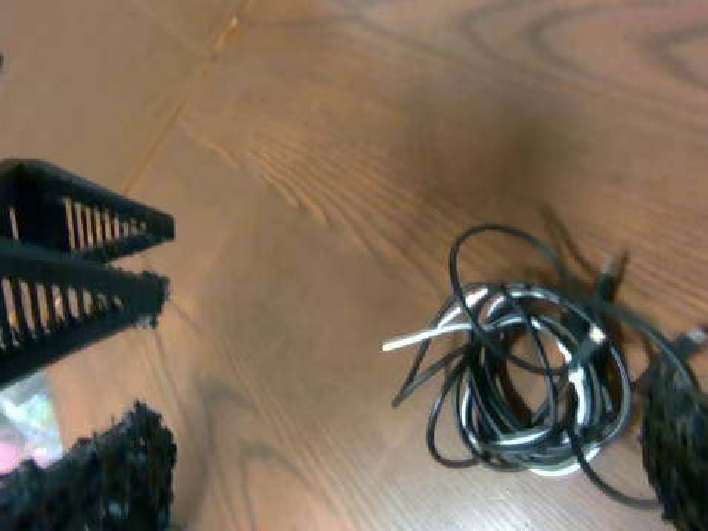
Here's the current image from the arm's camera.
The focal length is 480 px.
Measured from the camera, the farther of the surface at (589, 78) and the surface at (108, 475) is the surface at (589, 78).
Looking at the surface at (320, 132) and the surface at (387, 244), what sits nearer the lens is the surface at (387, 244).
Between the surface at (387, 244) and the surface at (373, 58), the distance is 25 cm.
